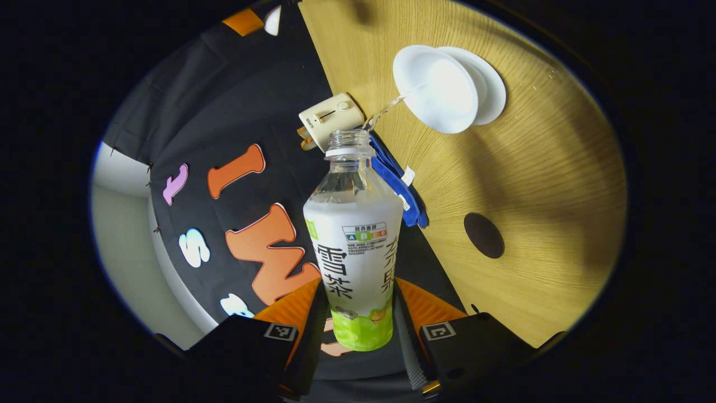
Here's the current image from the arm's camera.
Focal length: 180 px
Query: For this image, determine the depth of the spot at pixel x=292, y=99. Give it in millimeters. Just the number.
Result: 511
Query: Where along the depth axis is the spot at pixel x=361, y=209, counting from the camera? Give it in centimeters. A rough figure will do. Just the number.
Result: 9
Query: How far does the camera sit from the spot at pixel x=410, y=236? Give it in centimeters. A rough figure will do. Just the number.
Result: 54
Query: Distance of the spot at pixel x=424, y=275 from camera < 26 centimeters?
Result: no
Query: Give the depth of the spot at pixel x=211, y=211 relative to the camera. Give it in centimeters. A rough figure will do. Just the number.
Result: 55
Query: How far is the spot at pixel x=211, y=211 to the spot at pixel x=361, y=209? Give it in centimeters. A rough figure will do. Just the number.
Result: 76
